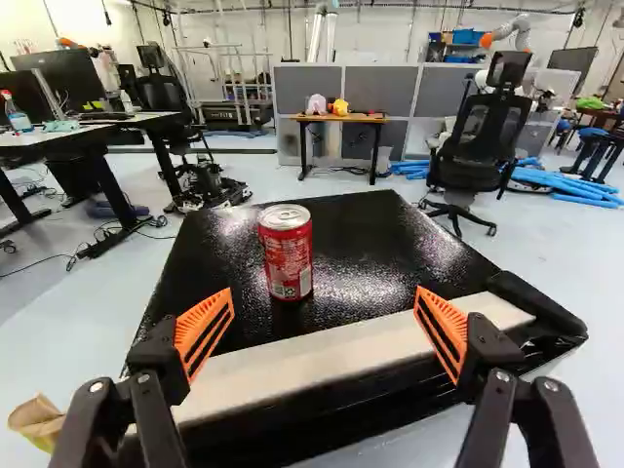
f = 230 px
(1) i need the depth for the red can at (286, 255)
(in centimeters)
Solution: 24.9cm
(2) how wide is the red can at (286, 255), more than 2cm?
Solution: yes
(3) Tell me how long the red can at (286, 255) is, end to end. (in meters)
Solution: 0.115m
